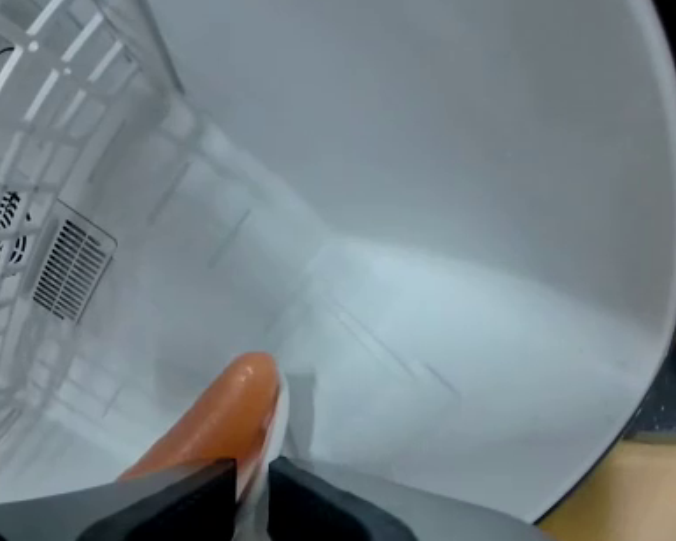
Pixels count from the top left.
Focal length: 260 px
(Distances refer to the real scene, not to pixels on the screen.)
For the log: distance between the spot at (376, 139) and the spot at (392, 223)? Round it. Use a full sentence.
The Euclidean distance from the spot at (376, 139) to the spot at (392, 223) measures 2 inches.
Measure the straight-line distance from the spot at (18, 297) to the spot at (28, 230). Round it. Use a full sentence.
distance from the spot at (18, 297) to the spot at (28, 230) is roughly 3 inches
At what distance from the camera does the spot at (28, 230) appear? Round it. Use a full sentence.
The image puts the spot at (28, 230) at a depth of 5 inches.
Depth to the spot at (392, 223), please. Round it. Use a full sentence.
The spot at (392, 223) is at a depth of 6 inches.
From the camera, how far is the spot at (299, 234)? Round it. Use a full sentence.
The distance from the camera to the spot at (299, 234) comes out to 9 inches.
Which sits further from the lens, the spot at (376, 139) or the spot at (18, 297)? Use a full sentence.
In terms of distance to the camera, between the spot at (18, 297) and the spot at (376, 139) the larger belongs to the spot at (18, 297).
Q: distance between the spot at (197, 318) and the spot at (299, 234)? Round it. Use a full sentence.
The real-world distance between the spot at (197, 318) and the spot at (299, 234) is approximately 5 inches.
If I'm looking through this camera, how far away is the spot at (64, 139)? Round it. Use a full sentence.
Measured from the camera, the spot at (64, 139) is 5 inches away.
